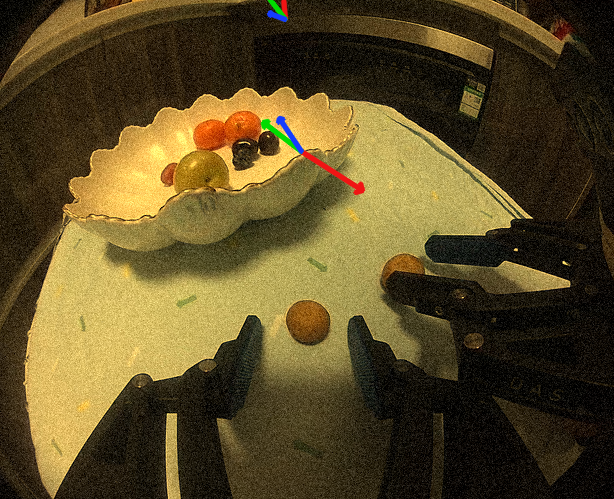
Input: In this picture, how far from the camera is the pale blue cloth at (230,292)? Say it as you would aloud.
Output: Fifteen centimetres.
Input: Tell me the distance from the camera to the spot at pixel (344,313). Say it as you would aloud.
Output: Fourteen centimetres.
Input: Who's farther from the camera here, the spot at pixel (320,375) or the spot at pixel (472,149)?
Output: The spot at pixel (472,149).
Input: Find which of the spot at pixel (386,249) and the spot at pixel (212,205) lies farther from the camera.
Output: The spot at pixel (386,249).
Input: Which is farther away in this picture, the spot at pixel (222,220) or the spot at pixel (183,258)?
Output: The spot at pixel (183,258).
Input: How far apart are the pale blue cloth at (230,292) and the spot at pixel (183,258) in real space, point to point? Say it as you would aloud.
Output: Five centimetres.
